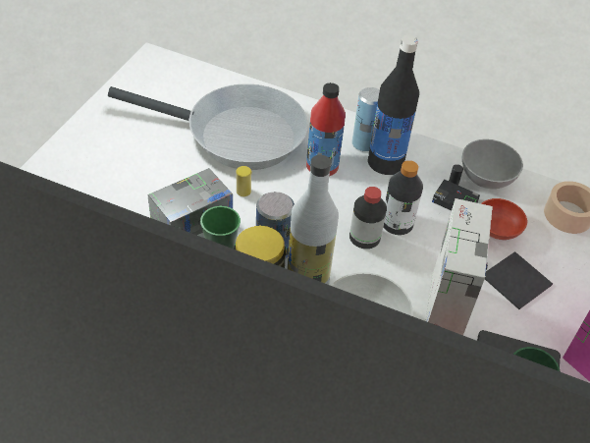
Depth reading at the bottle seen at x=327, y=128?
Looks like 1.49 metres.
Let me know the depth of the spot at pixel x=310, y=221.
Estimated at 1.24 metres.
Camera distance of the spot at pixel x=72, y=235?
Roughly 1.03 metres from the viewpoint.
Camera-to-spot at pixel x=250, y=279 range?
It's about 0.93 metres away.
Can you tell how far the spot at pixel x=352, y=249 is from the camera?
The depth is 1.47 metres.
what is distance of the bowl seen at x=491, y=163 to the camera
1.63 metres, roughly.
